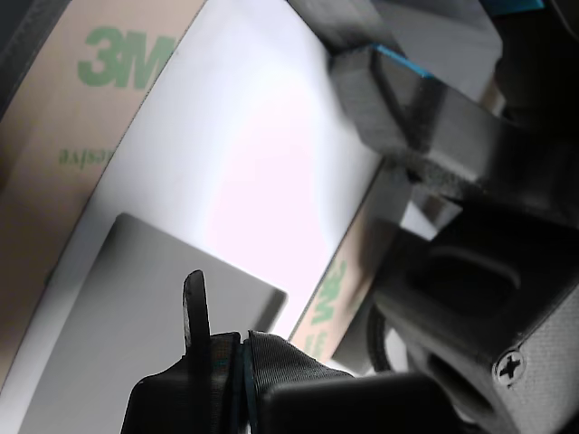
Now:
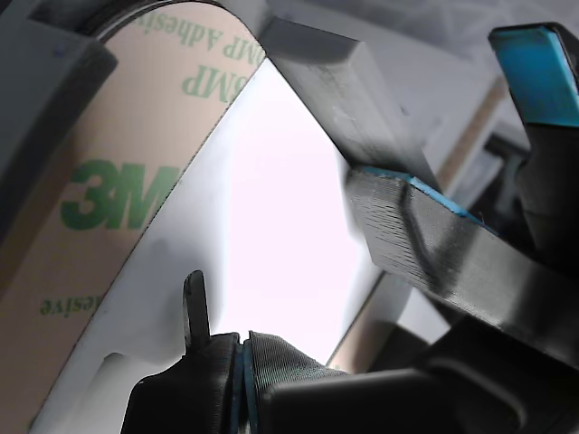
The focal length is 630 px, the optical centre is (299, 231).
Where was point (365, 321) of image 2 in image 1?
[366, 218]
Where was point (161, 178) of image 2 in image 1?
[160, 46]
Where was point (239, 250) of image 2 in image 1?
[235, 122]
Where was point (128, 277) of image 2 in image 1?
[136, 136]
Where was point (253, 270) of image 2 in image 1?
[250, 144]
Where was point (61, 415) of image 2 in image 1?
[77, 275]
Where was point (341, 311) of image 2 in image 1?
[341, 201]
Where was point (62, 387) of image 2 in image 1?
[78, 243]
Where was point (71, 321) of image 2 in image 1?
[86, 173]
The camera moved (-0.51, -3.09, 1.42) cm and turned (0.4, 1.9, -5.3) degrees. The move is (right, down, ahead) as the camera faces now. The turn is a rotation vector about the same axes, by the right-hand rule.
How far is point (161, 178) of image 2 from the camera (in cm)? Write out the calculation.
Match in image 1: (160, 46)
Lens distortion: too large to triangulate
Depth ≈ 10.6 cm
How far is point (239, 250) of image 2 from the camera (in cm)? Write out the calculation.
Match in image 1: (235, 122)
Lens distortion: small
With the camera's turn undone = (235, 122) rotated by (-0.4, -1.9, 5.3) degrees = (224, 120)
Disparity in y = 120 − 250 = -130 px
Pixels from centre = 120 − 231 = -111 px
Depth = (focal length × move down − pixels from centre × move ahead) / disparity = (630 × (-3.09) − (-111) × 1.42) / (-130) = (-1946.7 − (-157.62)) / (-130) = -1789.08 / (-130) = 13.8 cm
